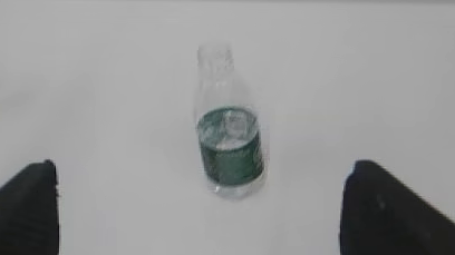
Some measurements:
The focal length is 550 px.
| gripper lateral delta to the bottle seen at (224, 110) | 3.1 cm to the right |
| the bottle seen at (224, 110) along-axis offset from the fingertips | 31.8 cm |
